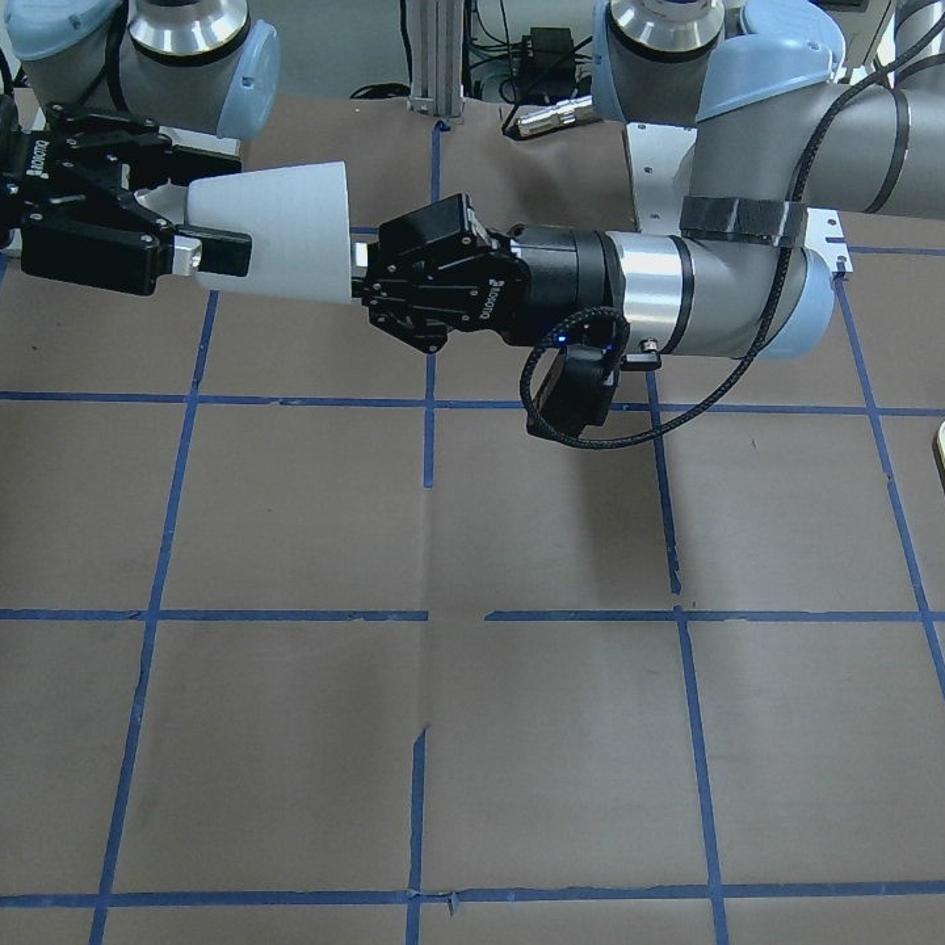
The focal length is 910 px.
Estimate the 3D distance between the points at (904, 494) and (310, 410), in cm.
62.1
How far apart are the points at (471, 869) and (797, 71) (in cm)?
62.5
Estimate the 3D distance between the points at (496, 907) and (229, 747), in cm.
26.2
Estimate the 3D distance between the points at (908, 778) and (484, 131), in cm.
88.4
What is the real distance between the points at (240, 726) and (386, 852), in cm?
16.7
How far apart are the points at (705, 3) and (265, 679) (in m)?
0.76
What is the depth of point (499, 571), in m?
0.88
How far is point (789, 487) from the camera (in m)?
0.94
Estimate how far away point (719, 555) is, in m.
0.90
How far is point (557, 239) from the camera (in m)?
0.55
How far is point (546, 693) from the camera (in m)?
0.82
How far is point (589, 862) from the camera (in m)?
0.75
